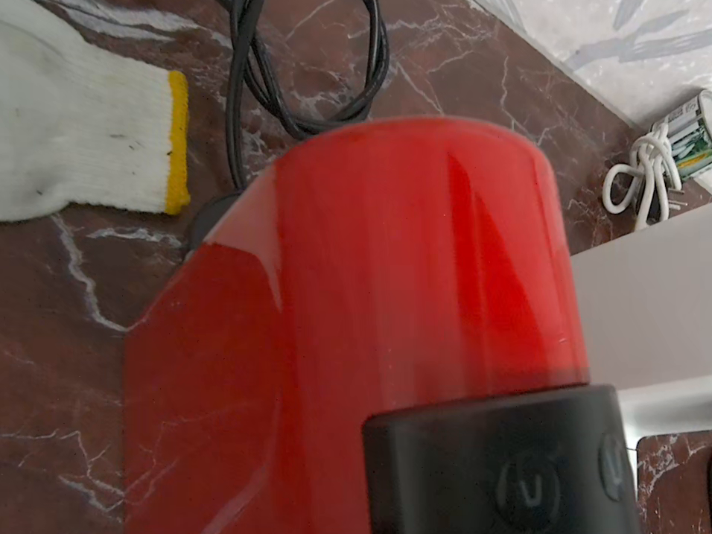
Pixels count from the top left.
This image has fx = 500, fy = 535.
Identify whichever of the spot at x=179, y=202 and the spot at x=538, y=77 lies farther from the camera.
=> the spot at x=538, y=77
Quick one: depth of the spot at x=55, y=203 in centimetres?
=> 25.1 centimeters
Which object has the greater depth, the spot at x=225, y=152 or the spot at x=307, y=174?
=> the spot at x=225, y=152
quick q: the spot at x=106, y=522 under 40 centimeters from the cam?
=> yes
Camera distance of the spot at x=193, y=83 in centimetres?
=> 30.0 centimeters
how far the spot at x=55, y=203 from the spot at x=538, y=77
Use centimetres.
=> 38.0 centimeters
